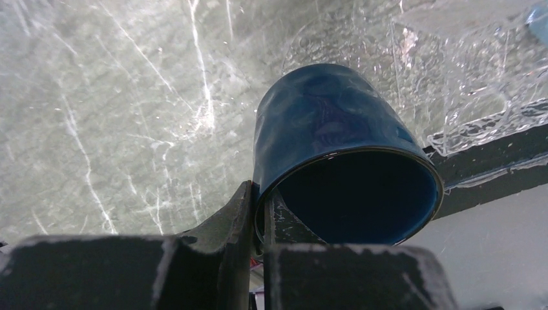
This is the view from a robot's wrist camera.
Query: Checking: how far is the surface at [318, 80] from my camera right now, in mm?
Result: 145mm from the camera.
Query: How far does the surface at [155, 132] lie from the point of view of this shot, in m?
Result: Approximately 0.278m.
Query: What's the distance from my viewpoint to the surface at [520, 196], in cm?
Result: Somewhere near 37.2cm.
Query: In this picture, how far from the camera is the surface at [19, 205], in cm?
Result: Close to 31.4cm.
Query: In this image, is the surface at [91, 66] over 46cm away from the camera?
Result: Nope.
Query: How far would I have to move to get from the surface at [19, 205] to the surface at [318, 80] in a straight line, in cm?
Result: Roughly 36.8cm.
